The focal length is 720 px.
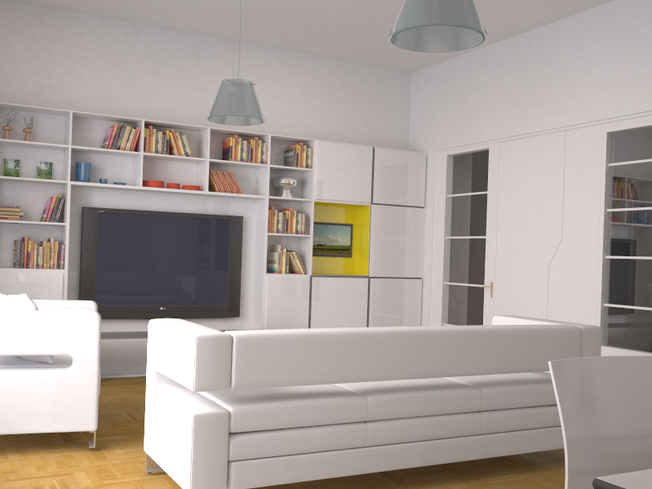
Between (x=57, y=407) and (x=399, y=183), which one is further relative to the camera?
(x=399, y=183)

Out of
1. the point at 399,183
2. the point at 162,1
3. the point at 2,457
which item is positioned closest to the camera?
the point at 2,457

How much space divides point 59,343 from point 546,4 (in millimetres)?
4947

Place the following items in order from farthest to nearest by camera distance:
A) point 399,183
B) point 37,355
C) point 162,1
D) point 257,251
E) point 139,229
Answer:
point 399,183 > point 257,251 > point 139,229 > point 162,1 > point 37,355

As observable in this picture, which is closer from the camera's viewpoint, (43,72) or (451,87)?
(43,72)

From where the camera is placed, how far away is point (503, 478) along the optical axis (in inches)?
161

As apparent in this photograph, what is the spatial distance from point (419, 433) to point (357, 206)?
15.6 ft

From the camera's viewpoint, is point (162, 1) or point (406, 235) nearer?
point (162, 1)

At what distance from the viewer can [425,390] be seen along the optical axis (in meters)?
3.88

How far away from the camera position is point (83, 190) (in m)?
6.95

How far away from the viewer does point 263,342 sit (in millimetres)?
3386

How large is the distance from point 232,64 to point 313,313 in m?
2.82

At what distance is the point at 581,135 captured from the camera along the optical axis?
6556 millimetres

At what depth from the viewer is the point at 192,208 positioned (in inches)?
294

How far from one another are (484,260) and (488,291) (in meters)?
1.80

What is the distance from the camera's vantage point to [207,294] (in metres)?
7.47

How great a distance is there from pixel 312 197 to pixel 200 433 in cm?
483

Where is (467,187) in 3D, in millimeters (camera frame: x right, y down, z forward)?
(1685, -678, 8647)

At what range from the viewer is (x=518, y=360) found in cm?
415

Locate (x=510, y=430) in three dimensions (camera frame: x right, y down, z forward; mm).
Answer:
(1052, 1063, 4144)

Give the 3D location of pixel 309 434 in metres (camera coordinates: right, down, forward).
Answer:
(-0.08, 0.93, 3.51)

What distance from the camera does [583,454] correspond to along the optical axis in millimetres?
2196

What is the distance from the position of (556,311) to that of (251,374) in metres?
4.18
